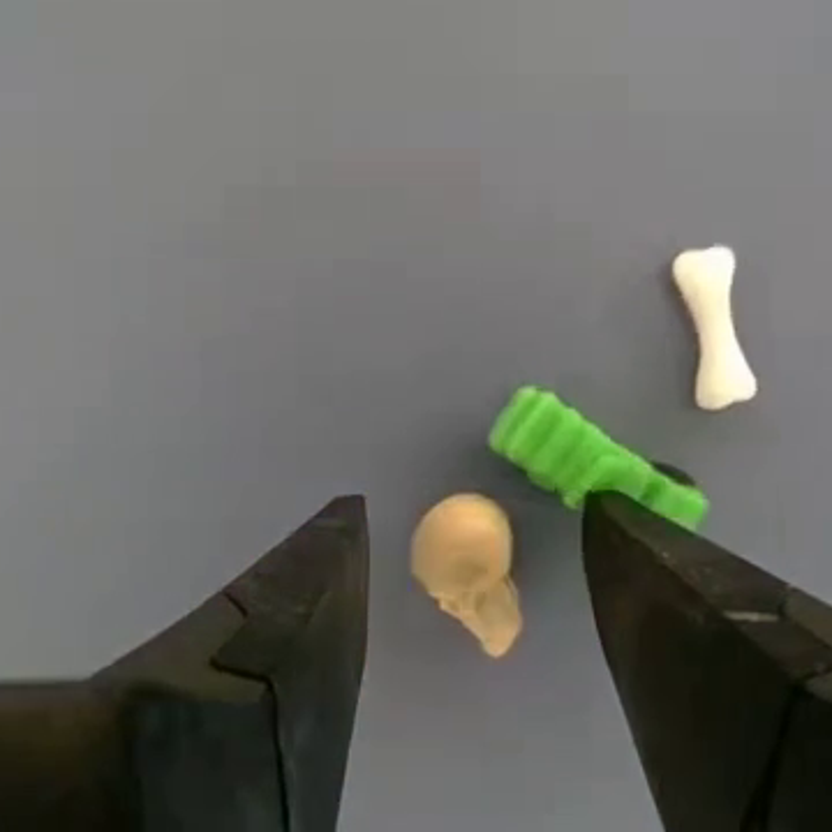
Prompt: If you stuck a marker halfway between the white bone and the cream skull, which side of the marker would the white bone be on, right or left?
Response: Right

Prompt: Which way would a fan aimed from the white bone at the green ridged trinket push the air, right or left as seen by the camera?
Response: Left

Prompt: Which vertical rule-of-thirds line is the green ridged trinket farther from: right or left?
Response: Left

